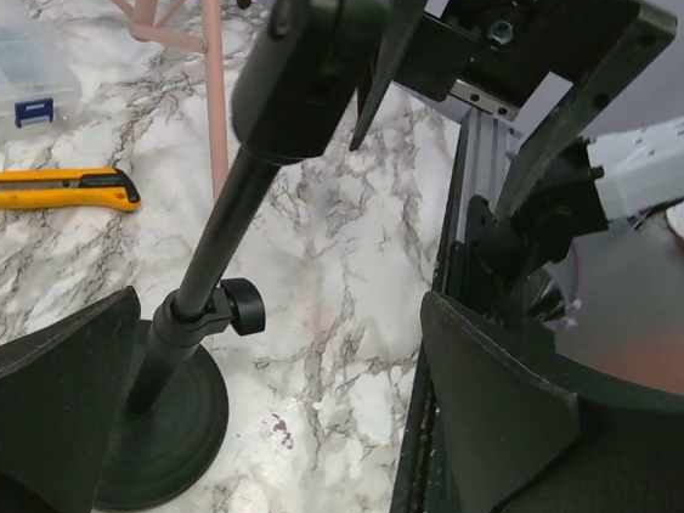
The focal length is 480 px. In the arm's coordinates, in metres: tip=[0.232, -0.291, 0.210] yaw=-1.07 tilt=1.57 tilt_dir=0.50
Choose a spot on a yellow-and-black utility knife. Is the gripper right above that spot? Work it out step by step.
Yellow-and-black utility knife: at (84, 187)
Spot straight below the gripper: (177, 459)
Offset right in the picture: about -0.102 m
Offset up in the picture: about 0.180 m
Picture right, in the arm's axes = (cos(yaw), sin(yaw)) = (cos(-1.07), sin(-1.07)) = (0.480, -0.877)
Picture up, in the arm's axes = (-sin(yaw), cos(yaw)) = (0.877, 0.480)
Move = offset right * picture right + offset up * picture up = -0.102 * (0.480, -0.877) + 0.180 * (0.877, 0.480) = (0.109, 0.176) m
New position = tip + move = (0.232, -0.291) + (0.109, 0.176) = (0.341, -0.115) m
Length of the move = sqrt(0.109^2 + 0.176^2) = 0.207 m
Lined up (within 0.02 m)? 0.207 >= 0.02, so no
